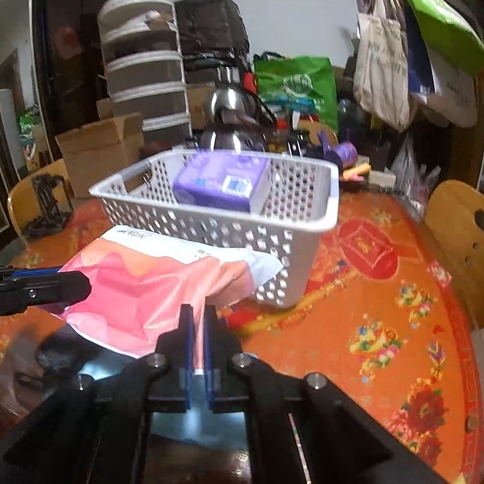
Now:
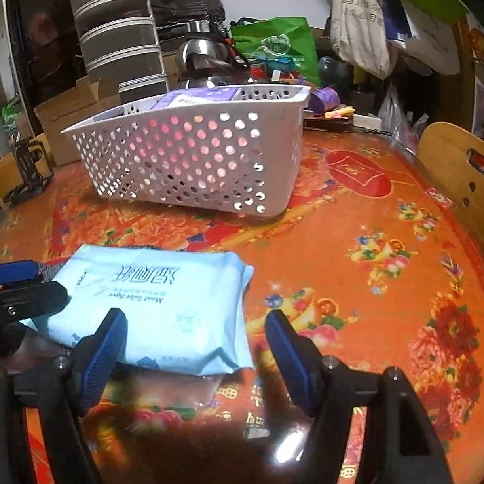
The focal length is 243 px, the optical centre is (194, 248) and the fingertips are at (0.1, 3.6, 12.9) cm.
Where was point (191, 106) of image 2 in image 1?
[232, 215]
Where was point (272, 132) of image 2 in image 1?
[301, 251]
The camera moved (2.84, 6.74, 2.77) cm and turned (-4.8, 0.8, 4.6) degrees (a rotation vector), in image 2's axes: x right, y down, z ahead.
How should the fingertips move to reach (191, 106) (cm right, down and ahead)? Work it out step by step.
Match in image 1: (232, 215)
Lens distortion: too large to triangulate
Depth ~ 17.2 cm
Right of the camera ~ -0.3 cm
Down from the camera ~ -11.4 cm
Offset = (right, down, depth) - fingertips = (-0.3, -11.4, 17.2) - (0.1, 3.6, 12.9) = (-0.4, -15.0, 4.3) cm
Between the fingers? no
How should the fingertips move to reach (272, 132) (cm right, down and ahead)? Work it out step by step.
Match in image 1: (301, 251)
Lens distortion: too large to triangulate
Depth ~ 16.7 cm
Right of the camera ~ 6.0 cm
Down from the camera ~ -9.0 cm
Offset = (right, down, depth) - fingertips = (6.0, -9.0, 16.7) - (0.1, 3.6, 12.9) = (5.9, -12.6, 3.8) cm
Between the fingers? no
